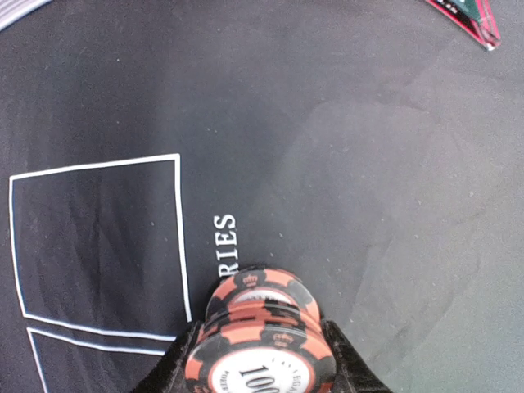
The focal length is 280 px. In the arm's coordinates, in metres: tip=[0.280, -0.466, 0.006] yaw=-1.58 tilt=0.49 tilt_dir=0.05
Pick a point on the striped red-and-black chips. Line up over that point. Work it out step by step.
Striped red-and-black chips: at (260, 327)
Where the gripper would land: (260, 334)
Error right in the image ≈ 0.002 m
Error up in the image ≈ 0.020 m
Image right, in the arm's axes = (cos(yaw), sin(yaw)) = (cos(-1.58), sin(-1.58)) = (-0.009, -1.000)
Image up, in the arm's axes = (-sin(yaw), cos(yaw)) = (1.000, -0.009)
Move = error right · image right + error up · image up = 0.002 · (-0.009, -1.000) + 0.020 · (1.000, -0.009) = (0.020, -0.002) m
Target = tip + move = (0.280, -0.466) + (0.020, -0.002) = (0.300, -0.468) m
Distance to move = √(0.020² + (-0.002)²) = 0.02010 m
Lined up before moving (within 0.02 m)? 0.02010 ≥ 0.02, so no
